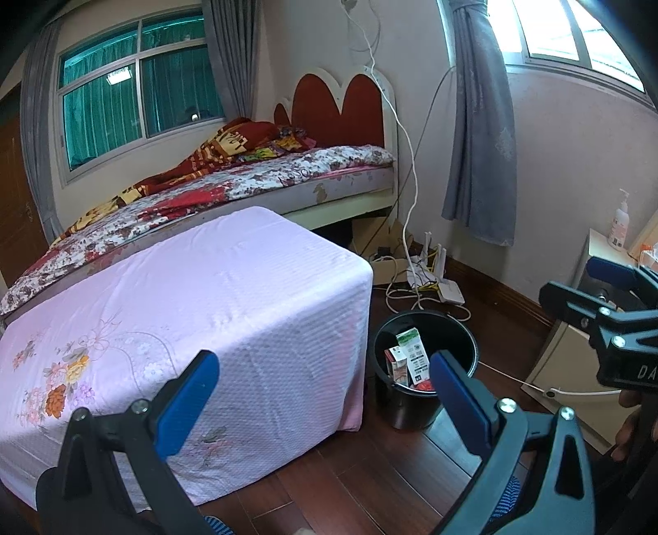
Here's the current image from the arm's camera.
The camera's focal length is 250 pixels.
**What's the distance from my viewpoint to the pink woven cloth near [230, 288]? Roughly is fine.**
385 mm.

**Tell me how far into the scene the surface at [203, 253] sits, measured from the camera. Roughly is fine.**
523 mm.

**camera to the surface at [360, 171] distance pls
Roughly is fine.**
1011 mm.

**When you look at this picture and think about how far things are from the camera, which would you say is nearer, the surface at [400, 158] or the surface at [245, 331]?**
The surface at [245, 331].

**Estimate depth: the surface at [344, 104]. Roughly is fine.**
1167 mm.

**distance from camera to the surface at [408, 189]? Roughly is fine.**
1133 mm.

